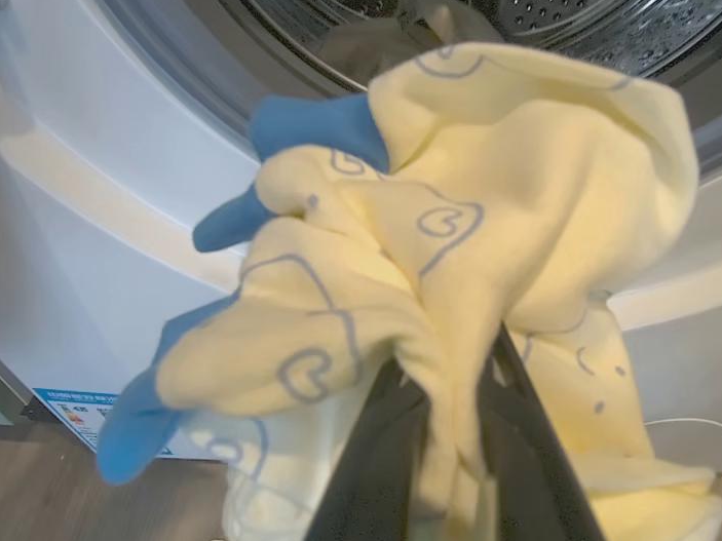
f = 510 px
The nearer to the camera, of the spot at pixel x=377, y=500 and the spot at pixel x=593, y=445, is the spot at pixel x=377, y=500.
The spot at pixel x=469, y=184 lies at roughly 11.3 centimeters from the camera.
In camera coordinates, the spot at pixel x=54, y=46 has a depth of 21.0 centimeters.
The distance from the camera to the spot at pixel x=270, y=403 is 8.7 centimeters.
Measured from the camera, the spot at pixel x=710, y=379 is 29.8 centimeters away.
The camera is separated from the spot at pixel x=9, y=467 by 53.1 centimeters.
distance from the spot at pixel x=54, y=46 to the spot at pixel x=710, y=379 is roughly 39.2 centimeters
